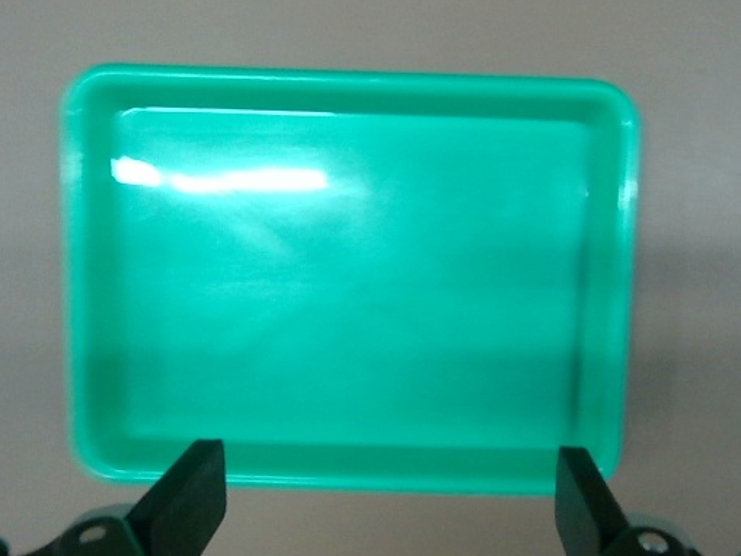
offset from gripper axis to the green tray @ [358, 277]: 0.033 metres left and 0.037 metres up.
the green tray ahead of fingertips along the gripper's pointing direction: 0.201 metres.
